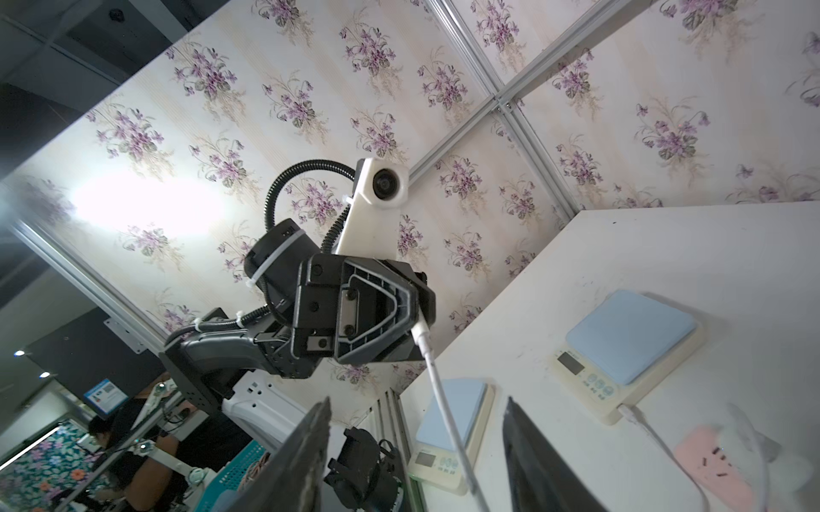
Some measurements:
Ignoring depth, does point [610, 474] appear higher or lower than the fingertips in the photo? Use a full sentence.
In the photo, point [610, 474] appears lower than the fingertips.
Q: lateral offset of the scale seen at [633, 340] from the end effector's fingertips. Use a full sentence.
Taken left-right from the claw, the scale seen at [633, 340] is located 302 mm right.
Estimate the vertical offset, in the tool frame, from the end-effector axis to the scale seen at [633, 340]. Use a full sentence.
The gripper's vertical error to the scale seen at [633, 340], expressed in its own frame, is 188 mm down.
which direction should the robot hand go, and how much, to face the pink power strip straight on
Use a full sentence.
The sideways and vertical offset from the gripper's axis to the pink power strip is 271 mm right and 194 mm down.
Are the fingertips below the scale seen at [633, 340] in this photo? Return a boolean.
True.
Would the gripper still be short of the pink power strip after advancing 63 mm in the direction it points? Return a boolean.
true
